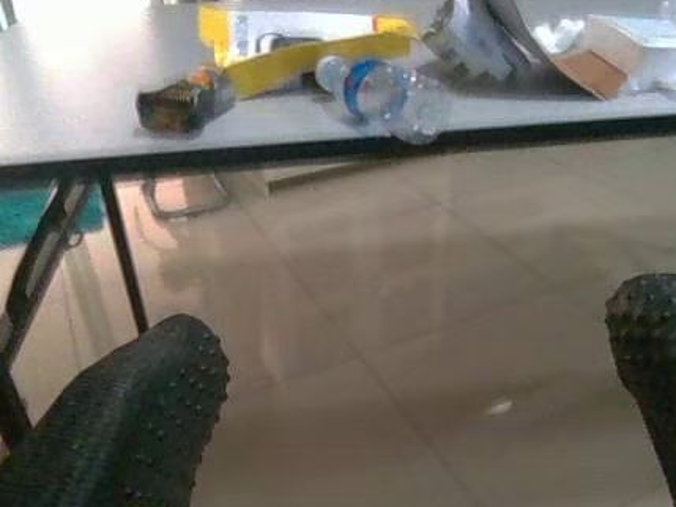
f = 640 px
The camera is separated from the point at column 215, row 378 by 9.8 cm.
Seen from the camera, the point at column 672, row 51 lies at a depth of 60.4 cm.
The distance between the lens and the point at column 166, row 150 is 52.8 cm.
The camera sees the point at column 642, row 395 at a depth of 8.6 cm.
